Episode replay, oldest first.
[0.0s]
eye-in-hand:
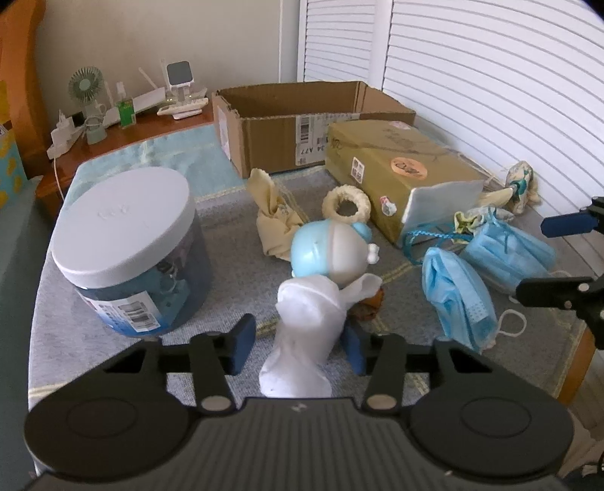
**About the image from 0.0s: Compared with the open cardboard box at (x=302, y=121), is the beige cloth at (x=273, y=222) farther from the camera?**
no

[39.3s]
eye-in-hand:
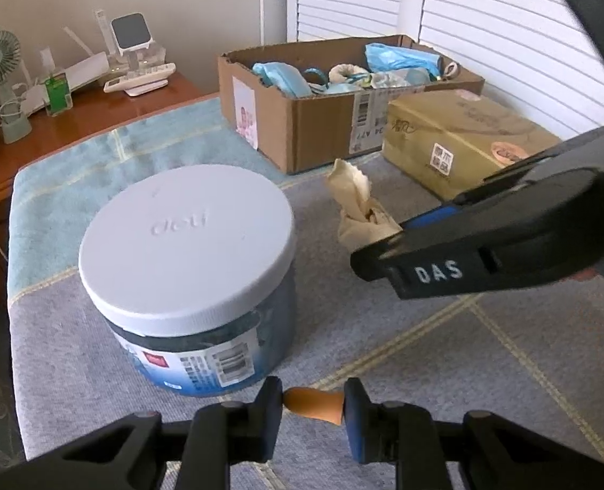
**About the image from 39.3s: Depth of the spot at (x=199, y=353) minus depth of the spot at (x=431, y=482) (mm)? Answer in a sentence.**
The depth gap between the spot at (x=431, y=482) and the farther spot at (x=199, y=353) is 93 mm.

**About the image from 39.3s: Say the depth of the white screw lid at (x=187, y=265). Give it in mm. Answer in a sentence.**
The distance from the camera to the white screw lid at (x=187, y=265) is 150 mm.

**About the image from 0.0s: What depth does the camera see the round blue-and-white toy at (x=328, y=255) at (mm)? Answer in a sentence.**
From the lens, the round blue-and-white toy at (x=328, y=255) is about 159 mm away.

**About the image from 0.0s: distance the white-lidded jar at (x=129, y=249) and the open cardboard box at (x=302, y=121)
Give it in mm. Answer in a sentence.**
A straight line from the white-lidded jar at (x=129, y=249) to the open cardboard box at (x=302, y=121) would be 203 mm long.

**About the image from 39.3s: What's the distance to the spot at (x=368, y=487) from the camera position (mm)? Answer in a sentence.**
The z-distance from the camera to the spot at (x=368, y=487) is 146 mm.

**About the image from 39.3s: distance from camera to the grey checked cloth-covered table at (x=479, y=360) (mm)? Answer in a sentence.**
The z-distance from the camera to the grey checked cloth-covered table at (x=479, y=360) is 192 mm.

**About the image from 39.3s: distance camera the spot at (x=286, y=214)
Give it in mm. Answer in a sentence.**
Along the camera's viewing axis, the spot at (x=286, y=214) is 171 mm out.

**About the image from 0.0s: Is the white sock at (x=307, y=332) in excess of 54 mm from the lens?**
yes

